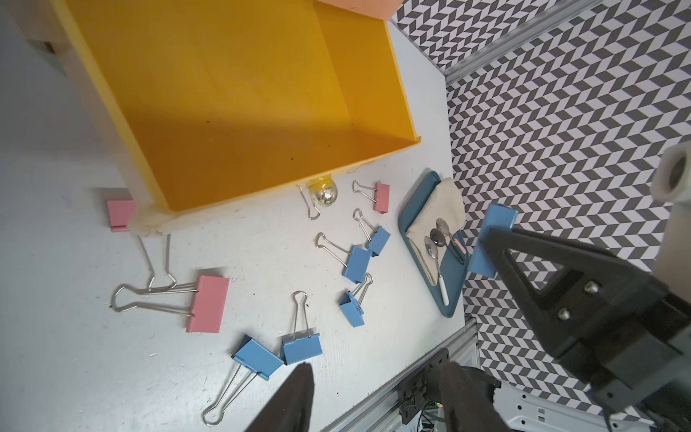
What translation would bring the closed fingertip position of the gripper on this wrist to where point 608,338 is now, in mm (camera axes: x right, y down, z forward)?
(131, 4, 36)

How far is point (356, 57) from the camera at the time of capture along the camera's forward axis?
0.818 feet

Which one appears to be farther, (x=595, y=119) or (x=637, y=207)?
(x=595, y=119)

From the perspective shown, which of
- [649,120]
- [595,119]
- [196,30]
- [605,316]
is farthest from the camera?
[595,119]

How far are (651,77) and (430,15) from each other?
47.7cm

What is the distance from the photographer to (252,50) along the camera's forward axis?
20.8 cm

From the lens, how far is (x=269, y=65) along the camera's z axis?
0.218m

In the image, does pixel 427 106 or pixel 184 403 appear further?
pixel 427 106

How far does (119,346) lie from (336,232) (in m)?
0.262

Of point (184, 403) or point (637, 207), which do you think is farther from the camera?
point (637, 207)

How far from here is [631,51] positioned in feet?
1.708

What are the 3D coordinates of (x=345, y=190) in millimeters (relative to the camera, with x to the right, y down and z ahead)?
(-35, -65, 412)

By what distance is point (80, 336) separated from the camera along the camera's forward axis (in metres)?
0.190

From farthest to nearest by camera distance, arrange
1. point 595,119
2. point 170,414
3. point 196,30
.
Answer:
point 595,119
point 170,414
point 196,30

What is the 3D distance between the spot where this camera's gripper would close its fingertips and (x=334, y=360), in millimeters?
302

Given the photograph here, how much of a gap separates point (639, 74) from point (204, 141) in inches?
32.03

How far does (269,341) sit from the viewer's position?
0.296 meters

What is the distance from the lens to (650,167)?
506 mm

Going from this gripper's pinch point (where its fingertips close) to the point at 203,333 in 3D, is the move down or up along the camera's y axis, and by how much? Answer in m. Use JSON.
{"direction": "down", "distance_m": 0.048}

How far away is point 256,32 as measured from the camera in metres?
0.210

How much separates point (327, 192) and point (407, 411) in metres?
0.439

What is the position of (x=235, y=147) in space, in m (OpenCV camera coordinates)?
(-0.104, -0.063, 0.192)

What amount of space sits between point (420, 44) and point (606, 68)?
42.4 cm

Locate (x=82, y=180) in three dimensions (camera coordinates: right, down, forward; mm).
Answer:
(-232, -39, 198)

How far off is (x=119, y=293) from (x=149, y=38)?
189mm

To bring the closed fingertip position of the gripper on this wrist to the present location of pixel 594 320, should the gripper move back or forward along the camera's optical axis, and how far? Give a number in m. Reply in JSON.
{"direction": "forward", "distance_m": 0.038}

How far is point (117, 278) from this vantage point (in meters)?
0.207
